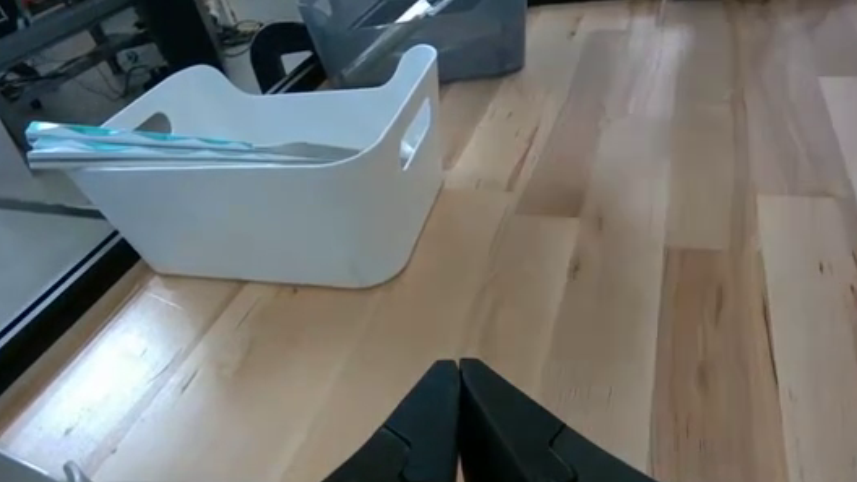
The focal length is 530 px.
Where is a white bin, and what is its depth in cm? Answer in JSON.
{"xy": [315, 224], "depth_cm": 25.6}
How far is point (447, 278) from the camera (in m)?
0.280
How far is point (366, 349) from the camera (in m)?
0.255
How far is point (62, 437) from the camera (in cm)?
25.1
